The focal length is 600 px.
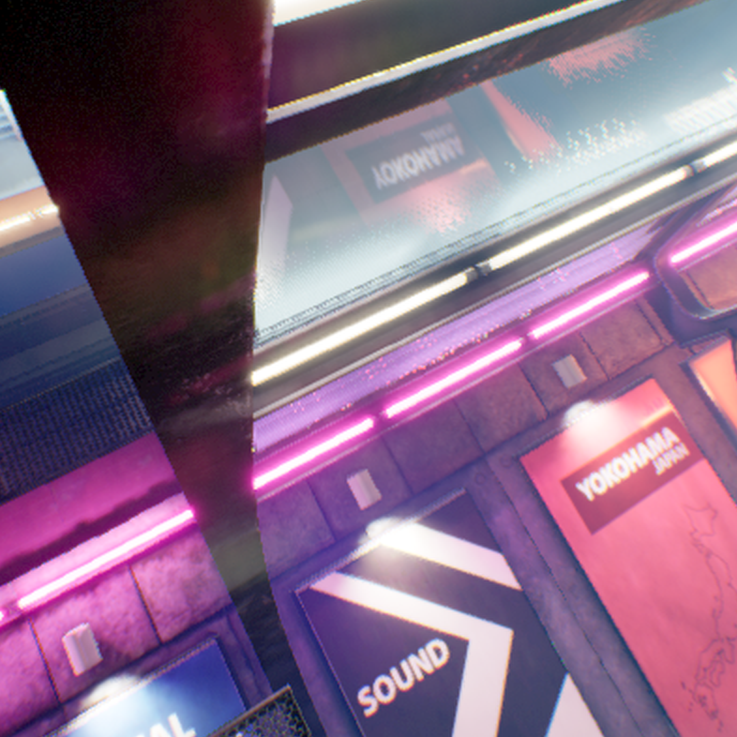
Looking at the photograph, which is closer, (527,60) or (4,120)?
(527,60)

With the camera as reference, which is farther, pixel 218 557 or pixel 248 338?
pixel 218 557

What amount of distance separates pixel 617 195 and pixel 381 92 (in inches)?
178

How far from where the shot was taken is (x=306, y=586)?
7.70m

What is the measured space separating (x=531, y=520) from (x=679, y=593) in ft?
7.14

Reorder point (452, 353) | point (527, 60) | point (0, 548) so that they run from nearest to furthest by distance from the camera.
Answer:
1. point (527, 60)
2. point (0, 548)
3. point (452, 353)

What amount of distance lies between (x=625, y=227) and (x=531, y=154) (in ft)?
112

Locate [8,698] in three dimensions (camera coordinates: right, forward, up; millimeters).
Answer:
(-4016, 6628, -3625)

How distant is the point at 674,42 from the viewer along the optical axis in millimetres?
21578

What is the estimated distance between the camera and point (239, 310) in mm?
1206

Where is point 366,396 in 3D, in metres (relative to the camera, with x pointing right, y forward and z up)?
(-0.07, 8.38, -0.34)

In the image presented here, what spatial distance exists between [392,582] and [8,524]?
15.7 ft

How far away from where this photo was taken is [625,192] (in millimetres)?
5439

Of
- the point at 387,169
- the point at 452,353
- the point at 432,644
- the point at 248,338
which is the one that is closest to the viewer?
the point at 248,338

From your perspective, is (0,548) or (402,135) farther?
(402,135)

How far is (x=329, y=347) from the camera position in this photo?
409cm

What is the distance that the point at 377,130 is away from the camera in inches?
1375

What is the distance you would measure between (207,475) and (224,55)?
178cm

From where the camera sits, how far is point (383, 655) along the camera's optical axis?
7.81m

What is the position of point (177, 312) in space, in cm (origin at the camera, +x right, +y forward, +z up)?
(-36, 107, 11)

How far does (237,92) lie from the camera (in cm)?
66

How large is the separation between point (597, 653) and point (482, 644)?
1659mm

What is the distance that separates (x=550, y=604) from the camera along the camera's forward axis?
8.71 metres
